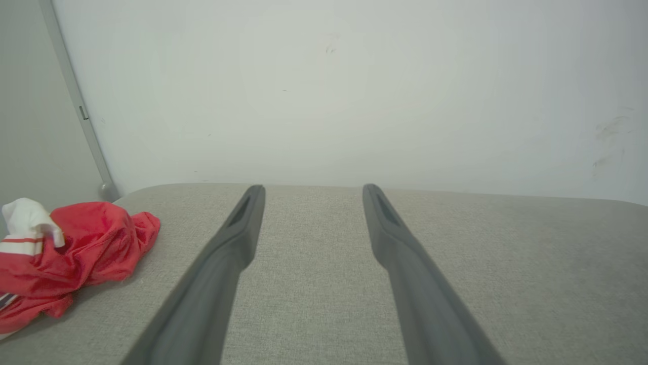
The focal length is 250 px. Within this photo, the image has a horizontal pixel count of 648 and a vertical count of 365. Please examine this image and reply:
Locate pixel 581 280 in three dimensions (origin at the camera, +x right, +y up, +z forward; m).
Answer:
(0.307, -0.123, 0.272)

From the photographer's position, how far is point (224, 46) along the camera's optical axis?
0.574 metres

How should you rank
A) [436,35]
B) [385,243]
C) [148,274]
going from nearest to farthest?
[385,243], [148,274], [436,35]

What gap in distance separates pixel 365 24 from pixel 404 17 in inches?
3.31

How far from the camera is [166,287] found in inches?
10.30

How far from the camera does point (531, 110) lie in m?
0.594

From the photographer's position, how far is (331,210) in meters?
0.402

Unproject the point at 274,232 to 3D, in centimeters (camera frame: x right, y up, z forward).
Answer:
(-6.4, -7.9, 34.4)

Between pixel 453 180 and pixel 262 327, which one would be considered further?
pixel 453 180

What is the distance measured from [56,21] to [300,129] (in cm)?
63.5

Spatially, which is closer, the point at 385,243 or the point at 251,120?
the point at 385,243

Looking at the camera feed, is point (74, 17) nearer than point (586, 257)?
No

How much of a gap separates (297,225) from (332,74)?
391 millimetres

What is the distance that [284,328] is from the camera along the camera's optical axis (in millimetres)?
224

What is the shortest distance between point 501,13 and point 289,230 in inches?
25.06

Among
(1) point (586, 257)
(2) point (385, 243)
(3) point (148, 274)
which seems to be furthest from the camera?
(1) point (586, 257)

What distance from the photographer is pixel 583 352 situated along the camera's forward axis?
0.662 ft

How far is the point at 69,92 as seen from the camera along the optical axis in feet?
1.955

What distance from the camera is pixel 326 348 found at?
20.9 centimetres

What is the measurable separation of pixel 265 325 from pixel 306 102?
1.662 ft

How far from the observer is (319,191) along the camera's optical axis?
0.479 metres

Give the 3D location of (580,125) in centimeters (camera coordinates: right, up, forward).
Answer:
(66.6, 12.9, 59.9)

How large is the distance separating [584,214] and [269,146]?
0.677m
